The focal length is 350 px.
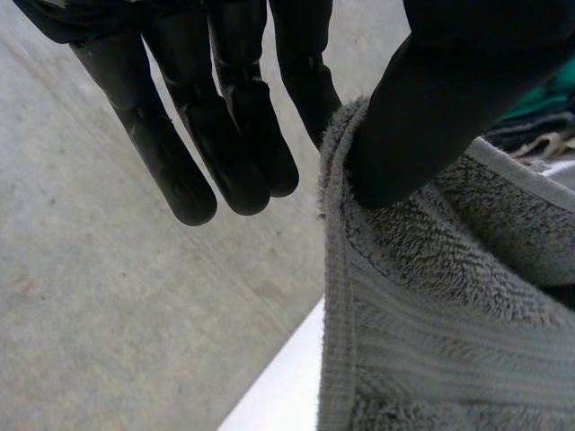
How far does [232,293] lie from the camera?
2.270 feet

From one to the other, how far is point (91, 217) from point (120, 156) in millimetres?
124

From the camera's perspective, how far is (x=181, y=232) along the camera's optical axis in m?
0.67

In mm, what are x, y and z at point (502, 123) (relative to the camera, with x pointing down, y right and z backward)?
(-157, 354, -577)

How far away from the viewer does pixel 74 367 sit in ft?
1.85

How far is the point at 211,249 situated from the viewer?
69.1cm

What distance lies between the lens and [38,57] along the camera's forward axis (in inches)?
24.37

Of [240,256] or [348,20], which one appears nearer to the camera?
[240,256]

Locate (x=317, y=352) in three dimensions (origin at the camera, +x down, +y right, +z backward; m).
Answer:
(0.227, 0.049, -0.596)

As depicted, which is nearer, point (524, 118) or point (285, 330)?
point (524, 118)

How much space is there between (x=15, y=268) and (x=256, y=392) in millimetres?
451

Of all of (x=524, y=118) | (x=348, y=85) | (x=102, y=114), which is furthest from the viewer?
(x=348, y=85)

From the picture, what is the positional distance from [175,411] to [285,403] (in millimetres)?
212

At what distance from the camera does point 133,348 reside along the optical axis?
0.60m

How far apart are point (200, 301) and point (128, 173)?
0.27 metres

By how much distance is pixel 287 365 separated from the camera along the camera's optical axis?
0.64 meters

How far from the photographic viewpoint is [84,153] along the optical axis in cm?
62.4

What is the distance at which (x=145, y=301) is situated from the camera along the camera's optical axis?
624 mm

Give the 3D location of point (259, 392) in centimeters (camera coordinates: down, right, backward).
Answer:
(31.4, -5.3, -63.1)

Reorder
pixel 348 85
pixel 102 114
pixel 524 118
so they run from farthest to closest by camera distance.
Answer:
pixel 348 85
pixel 102 114
pixel 524 118

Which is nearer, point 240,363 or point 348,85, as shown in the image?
point 240,363

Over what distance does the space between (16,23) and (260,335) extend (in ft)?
2.35

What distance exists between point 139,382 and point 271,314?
0.867ft
